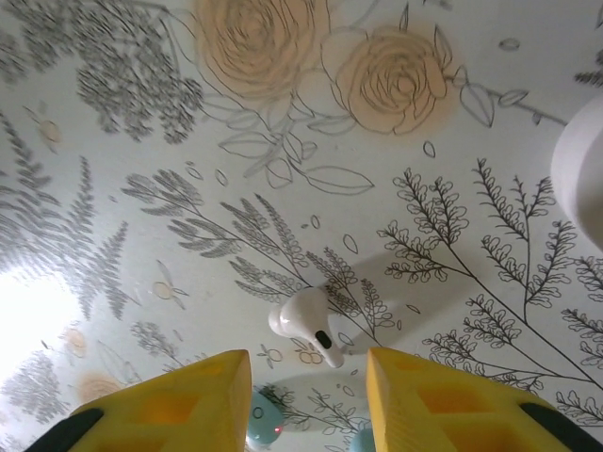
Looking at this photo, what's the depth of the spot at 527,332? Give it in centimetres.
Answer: 11.0 centimetres
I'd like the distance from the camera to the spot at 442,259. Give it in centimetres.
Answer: 11.0 centimetres
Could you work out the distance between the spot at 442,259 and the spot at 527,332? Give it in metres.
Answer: 0.034 metres
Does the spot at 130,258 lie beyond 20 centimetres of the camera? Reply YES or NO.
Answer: NO
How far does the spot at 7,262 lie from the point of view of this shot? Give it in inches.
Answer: 6.8 inches
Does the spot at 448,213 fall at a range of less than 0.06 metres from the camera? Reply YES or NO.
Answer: NO
